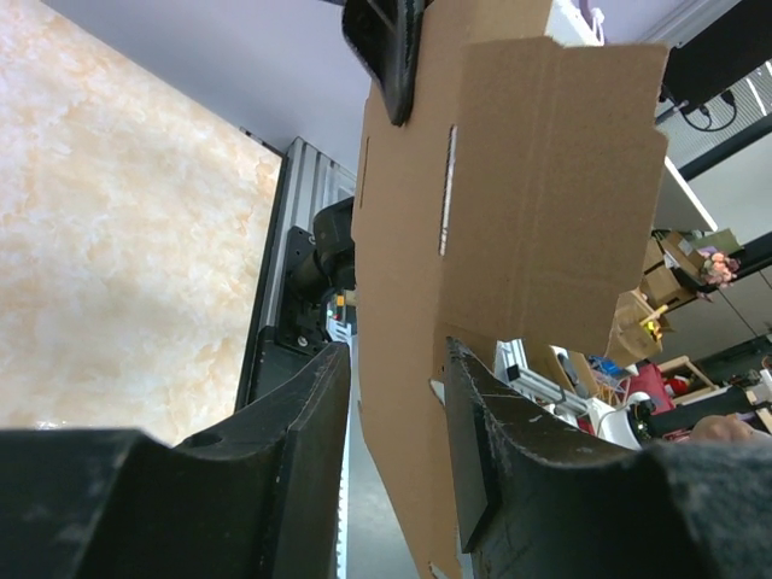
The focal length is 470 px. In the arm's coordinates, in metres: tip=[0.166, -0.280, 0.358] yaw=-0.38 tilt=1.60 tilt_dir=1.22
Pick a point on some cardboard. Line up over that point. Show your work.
Cardboard: at (553, 150)
Spot straight below the gripper: (92, 556)
Gap right in the image ≈ -0.008 m, after correcting for the viewing angle (in raw pixels, the point is right of the landing spot)
Gap up in the image ≈ 0.020 m
Image right, in the arm's axes = (cos(yaw), sin(yaw)) = (cos(-0.38), sin(-0.38)) = (0.929, -0.371)
Image up, in the arm's axes = (-sin(yaw), cos(yaw)) = (0.371, 0.929)
Move = gap right × image right + gap up × image up = -0.008 × (0.929, -0.371) + 0.020 × (0.371, 0.929) = (0.000, 0.022) m
Goal = tip + move = (0.166, -0.280) + (0.000, 0.022) = (0.166, -0.258) m
Distance to move = √(0.000² + 0.022²) = 0.022 m
Lined up to begin with (within 0.02 m)? 0.022 ≥ 0.02, so no
